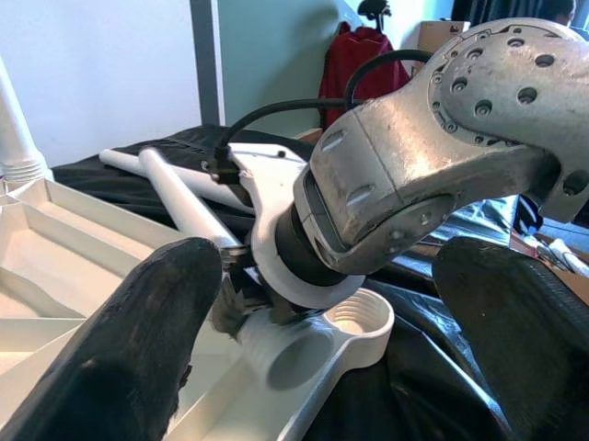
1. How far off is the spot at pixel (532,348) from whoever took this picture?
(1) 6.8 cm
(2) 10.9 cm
(1) 6.8 cm
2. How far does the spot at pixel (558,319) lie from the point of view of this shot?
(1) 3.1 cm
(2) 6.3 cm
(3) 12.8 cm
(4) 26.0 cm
(2) 6.3 cm
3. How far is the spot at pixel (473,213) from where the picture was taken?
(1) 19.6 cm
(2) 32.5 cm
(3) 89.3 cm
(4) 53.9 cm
(4) 53.9 cm
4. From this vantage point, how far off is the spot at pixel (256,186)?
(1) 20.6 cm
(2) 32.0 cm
(1) 20.6 cm
